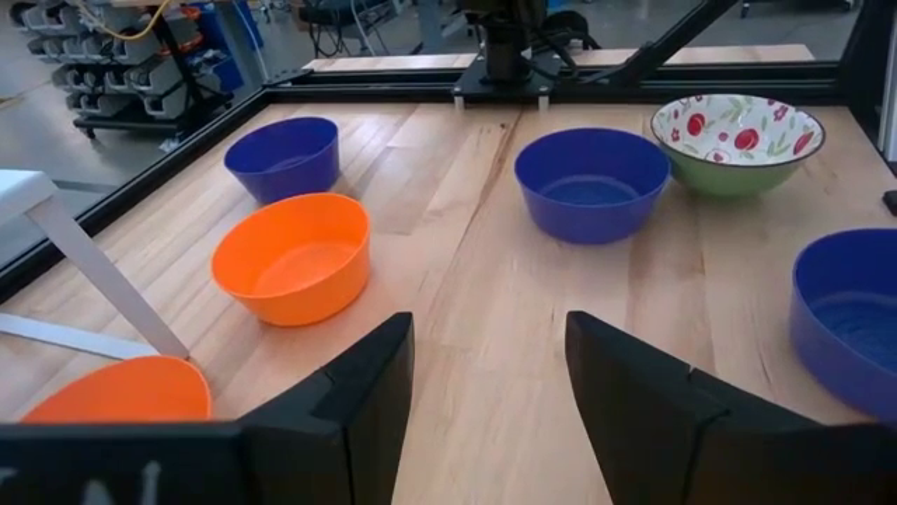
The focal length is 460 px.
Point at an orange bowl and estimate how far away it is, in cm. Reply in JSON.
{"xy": [145, 390], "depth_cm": 27.7}
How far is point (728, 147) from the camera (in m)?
0.412
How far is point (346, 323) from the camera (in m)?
0.333
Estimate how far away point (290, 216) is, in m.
0.386
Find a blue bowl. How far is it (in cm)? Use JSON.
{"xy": [593, 170], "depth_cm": 42.4}
